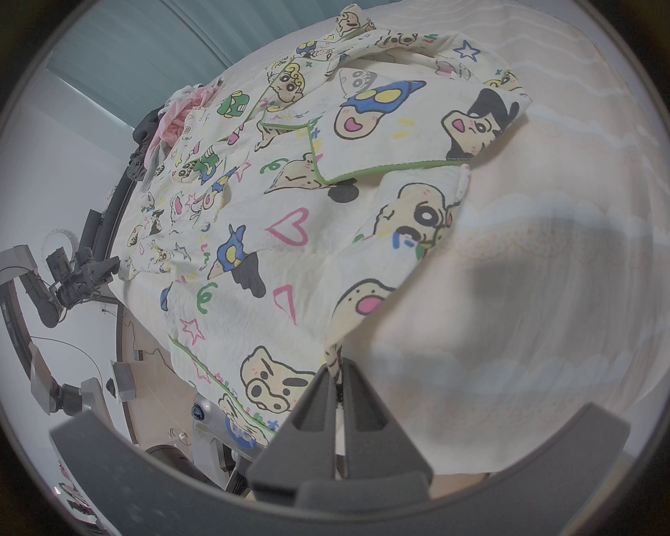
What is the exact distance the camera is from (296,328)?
0.086m

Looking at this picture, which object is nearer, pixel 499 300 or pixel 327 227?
pixel 499 300

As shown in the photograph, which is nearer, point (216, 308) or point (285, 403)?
point (285, 403)

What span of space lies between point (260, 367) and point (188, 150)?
1.111 ft

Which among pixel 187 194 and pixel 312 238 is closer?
pixel 312 238

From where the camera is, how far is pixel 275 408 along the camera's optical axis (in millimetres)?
85

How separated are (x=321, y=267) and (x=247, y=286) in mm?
47

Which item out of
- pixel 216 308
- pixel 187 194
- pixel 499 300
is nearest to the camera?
pixel 499 300

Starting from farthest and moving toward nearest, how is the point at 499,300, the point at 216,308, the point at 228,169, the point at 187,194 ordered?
1. the point at 187,194
2. the point at 228,169
3. the point at 216,308
4. the point at 499,300

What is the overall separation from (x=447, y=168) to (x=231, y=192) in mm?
147

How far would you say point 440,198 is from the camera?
0.068 metres

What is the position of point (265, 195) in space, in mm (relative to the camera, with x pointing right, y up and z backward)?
(-44, 45, -105)

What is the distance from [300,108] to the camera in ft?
0.441

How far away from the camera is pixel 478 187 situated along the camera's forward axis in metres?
0.068

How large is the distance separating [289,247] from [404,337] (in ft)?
0.229

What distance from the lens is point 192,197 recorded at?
175 millimetres

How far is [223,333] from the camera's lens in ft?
0.338

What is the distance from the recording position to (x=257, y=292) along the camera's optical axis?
9.6cm

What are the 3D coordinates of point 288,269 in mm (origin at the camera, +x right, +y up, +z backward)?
(-24, -1, -90)

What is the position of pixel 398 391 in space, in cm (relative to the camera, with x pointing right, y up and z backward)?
(2.8, -5.4, -6.7)

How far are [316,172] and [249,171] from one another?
66 millimetres

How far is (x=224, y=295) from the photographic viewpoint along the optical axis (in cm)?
10.5

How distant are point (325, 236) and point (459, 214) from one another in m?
0.065
